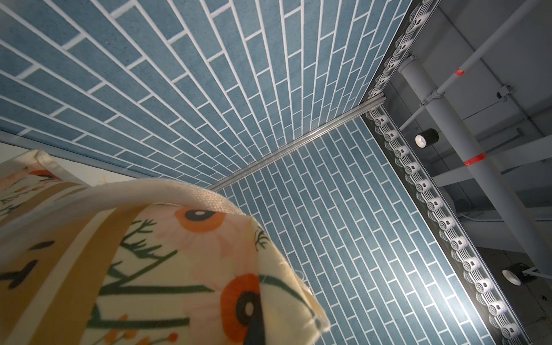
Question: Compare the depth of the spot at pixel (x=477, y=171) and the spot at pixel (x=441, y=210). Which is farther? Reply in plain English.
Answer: Of the two, the spot at pixel (x=477, y=171) and the spot at pixel (x=441, y=210), the farther is the spot at pixel (x=477, y=171).

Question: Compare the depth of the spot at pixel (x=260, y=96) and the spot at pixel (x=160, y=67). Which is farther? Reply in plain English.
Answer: Of the two, the spot at pixel (x=260, y=96) and the spot at pixel (x=160, y=67), the farther is the spot at pixel (x=260, y=96).

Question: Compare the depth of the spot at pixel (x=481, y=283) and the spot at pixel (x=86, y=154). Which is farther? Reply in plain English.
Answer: Of the two, the spot at pixel (x=481, y=283) and the spot at pixel (x=86, y=154), the farther is the spot at pixel (x=481, y=283).

